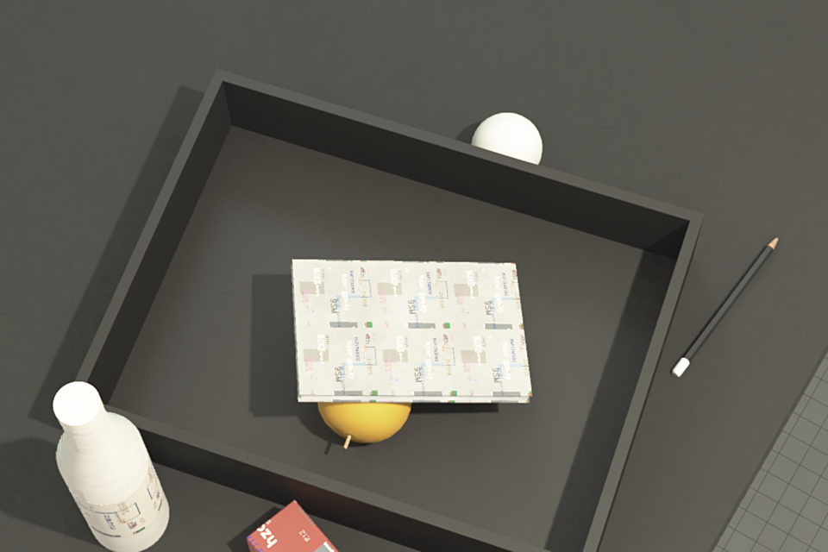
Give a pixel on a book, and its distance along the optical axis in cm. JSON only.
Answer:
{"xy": [409, 332], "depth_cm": 145.1}

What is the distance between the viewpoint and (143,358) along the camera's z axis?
4.995 ft

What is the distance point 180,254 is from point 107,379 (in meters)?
0.13

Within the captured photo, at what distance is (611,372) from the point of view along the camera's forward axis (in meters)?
1.51

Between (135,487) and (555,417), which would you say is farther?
(555,417)

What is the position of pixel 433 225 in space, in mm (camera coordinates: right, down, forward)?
(16, -40, 1567)

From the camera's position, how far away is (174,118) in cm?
161.6

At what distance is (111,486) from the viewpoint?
133.1 centimetres

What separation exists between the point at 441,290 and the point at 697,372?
0.697 feet

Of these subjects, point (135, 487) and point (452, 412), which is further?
point (452, 412)

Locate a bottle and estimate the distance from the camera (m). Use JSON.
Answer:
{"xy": [109, 472], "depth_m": 1.321}

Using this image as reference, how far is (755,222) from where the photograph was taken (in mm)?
1567

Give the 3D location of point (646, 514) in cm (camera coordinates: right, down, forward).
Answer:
(17.4, 17.9, 146.6)

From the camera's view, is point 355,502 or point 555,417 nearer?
point 355,502

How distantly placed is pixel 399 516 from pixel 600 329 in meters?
0.24

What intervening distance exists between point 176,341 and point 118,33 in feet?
0.96

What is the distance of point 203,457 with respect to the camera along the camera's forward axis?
56.38 inches

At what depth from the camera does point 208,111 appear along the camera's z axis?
153.2 cm

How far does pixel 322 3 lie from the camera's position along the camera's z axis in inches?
65.40
